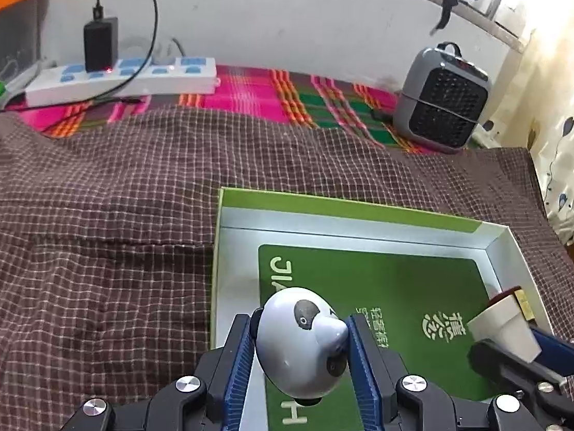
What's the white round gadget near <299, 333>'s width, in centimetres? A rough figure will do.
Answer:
4cm
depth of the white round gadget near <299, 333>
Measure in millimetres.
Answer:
109mm
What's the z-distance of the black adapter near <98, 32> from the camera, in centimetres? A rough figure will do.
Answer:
26cm
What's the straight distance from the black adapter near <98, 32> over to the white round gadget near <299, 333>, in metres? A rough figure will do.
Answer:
0.39m
